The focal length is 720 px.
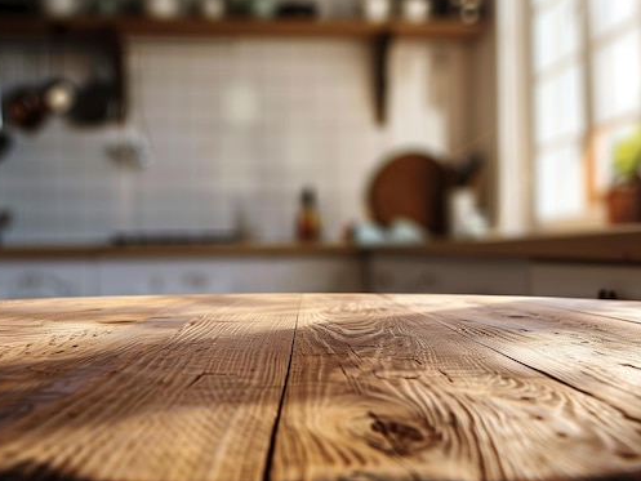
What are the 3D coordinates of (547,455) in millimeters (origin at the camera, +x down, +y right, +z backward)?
(77, 81, -255)

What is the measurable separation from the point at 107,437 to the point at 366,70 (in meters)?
3.39

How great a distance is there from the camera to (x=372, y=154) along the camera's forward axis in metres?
3.54

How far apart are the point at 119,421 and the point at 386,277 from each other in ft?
8.11

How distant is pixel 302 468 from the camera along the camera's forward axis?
9.5 inches

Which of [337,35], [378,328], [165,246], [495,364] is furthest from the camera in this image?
[337,35]

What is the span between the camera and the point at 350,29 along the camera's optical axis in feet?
11.0

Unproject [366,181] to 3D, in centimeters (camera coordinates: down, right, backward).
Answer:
(-29, 23, -355)

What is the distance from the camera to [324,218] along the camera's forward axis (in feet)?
11.6

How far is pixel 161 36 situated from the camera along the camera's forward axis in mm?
3415

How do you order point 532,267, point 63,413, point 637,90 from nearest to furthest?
point 63,413 < point 532,267 < point 637,90

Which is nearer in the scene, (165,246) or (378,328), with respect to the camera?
(378,328)

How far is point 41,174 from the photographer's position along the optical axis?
3382 millimetres

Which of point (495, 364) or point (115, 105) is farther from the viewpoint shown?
point (115, 105)

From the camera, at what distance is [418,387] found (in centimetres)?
37

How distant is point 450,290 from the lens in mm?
2213

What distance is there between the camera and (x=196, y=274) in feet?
9.48

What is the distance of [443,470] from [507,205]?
124 inches

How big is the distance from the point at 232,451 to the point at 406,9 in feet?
10.9

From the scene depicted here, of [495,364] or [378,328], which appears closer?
[495,364]

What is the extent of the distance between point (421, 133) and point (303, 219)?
2.48ft

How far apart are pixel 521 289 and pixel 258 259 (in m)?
1.35

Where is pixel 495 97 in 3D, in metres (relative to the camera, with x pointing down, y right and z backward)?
(-0.66, 0.81, -3.30)
